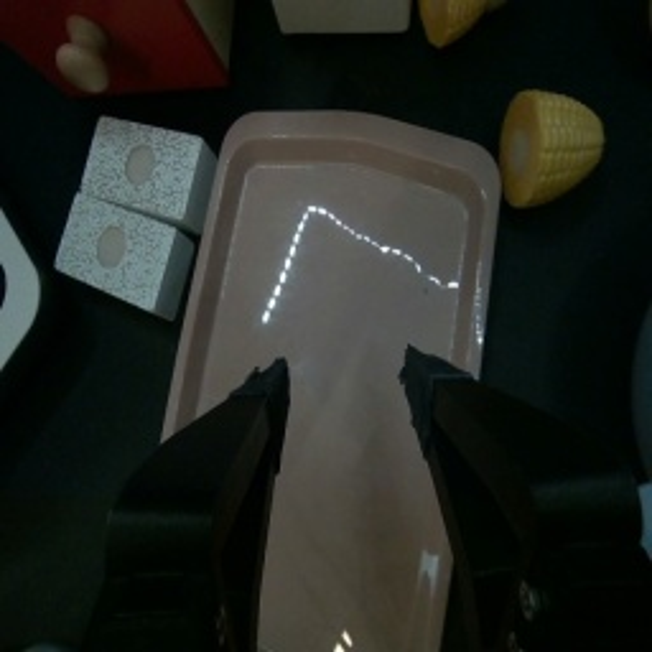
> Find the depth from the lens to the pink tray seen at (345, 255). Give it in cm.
22.8
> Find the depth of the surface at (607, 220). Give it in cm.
19.9
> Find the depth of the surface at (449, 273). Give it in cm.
21.2
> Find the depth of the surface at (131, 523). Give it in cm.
7.0
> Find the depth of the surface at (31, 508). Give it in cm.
25.1
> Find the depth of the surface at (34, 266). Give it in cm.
24.7
